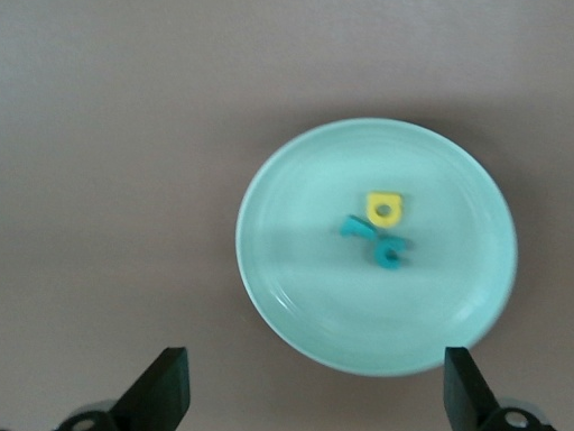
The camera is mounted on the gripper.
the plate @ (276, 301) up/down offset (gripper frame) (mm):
down by 37
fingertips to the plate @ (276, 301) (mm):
177
